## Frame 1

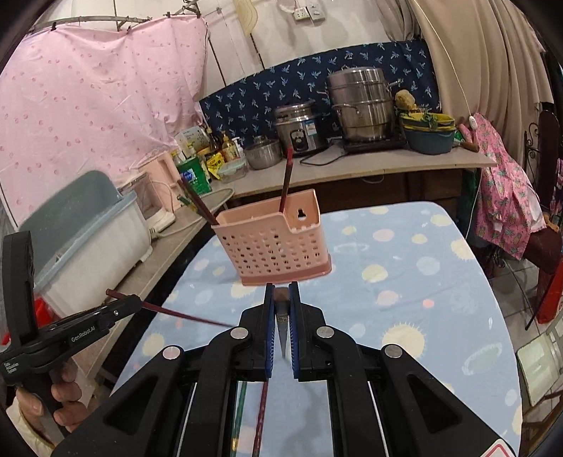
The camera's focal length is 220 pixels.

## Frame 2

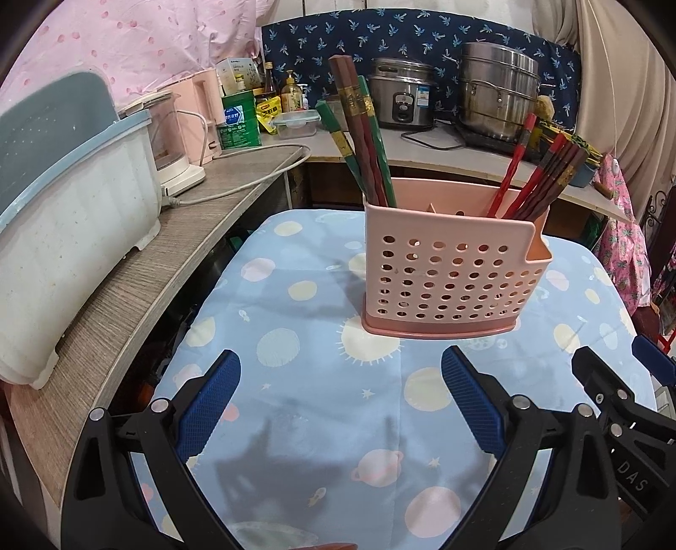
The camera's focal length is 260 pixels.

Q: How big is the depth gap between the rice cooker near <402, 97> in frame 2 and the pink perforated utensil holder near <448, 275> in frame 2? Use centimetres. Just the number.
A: 47.8
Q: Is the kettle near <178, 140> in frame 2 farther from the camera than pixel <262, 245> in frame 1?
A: yep
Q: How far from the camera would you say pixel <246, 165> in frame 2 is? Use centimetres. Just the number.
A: 49.7
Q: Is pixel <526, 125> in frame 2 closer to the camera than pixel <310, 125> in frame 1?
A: yep
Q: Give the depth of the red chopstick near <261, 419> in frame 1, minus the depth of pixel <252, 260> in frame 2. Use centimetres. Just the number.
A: -16.5
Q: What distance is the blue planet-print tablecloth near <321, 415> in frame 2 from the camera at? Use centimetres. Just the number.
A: 20.6
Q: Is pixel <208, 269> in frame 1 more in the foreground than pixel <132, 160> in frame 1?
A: yep
